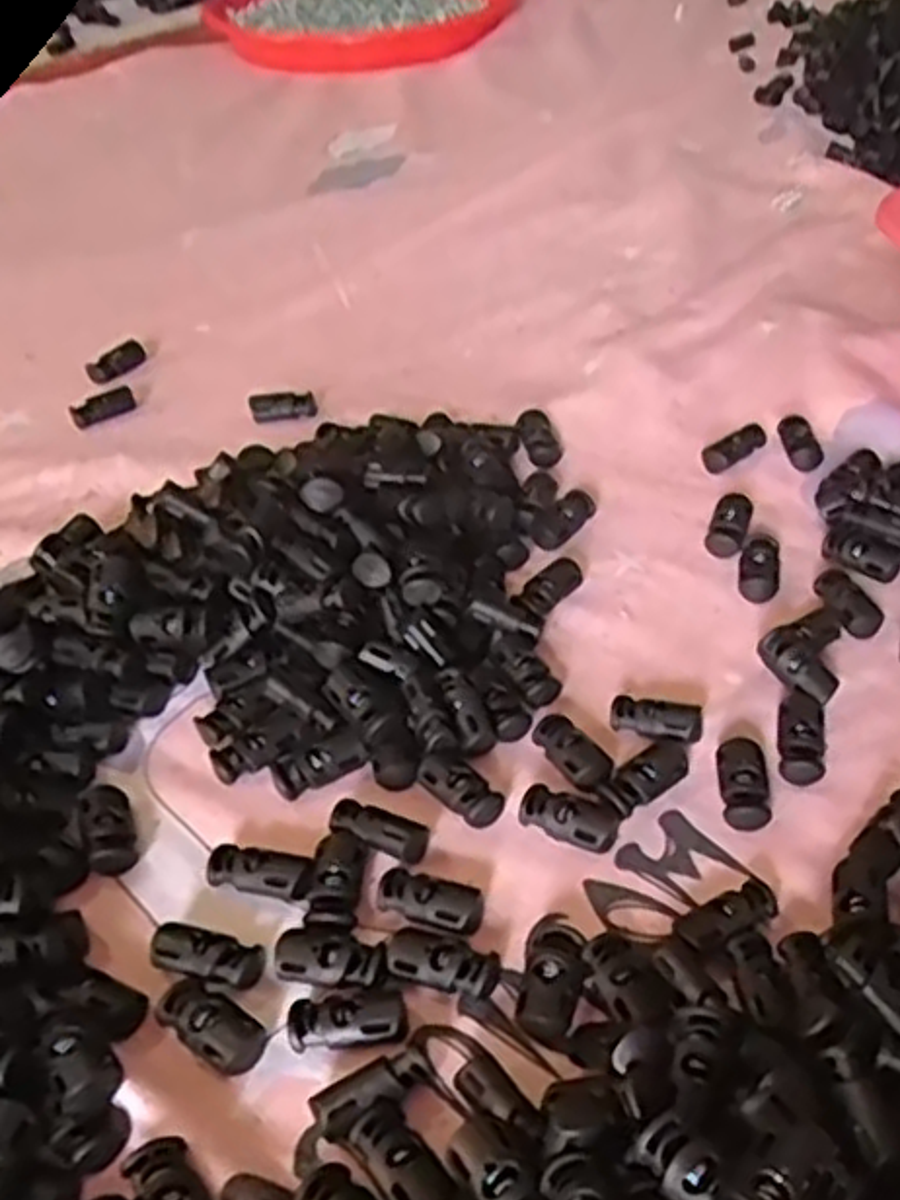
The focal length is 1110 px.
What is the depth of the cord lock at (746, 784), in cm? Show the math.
Edge pixels: (735, 736), (751, 832)
Physical size ≈ 2.8 cm
Apparent size = sqrt((751 - 735)^2 + (832 - 736)^2) = 97 px
Depth = focal length * physical size / apparent size = 1110 * 2.8 / 97 = 32.0 cm
